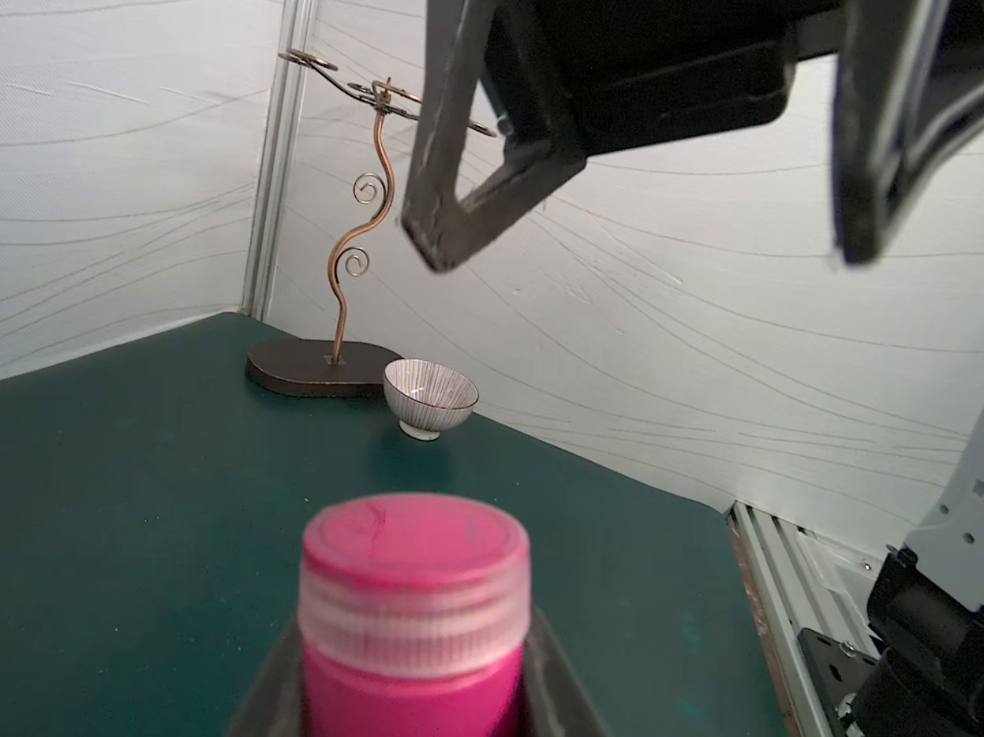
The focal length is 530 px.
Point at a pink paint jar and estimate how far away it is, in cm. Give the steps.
Pixel: (416, 566)
Opposite edges: (303, 657), (521, 657)
Apparent span = 521 - 303 = 218 px
Actual span ≈ 3.1 cm
Distance = focal length × actual span / apparent span = 530 × 3.1 / 218 = 7.5 cm
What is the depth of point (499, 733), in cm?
7.3
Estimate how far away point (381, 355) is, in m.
0.746
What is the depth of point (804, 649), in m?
0.448
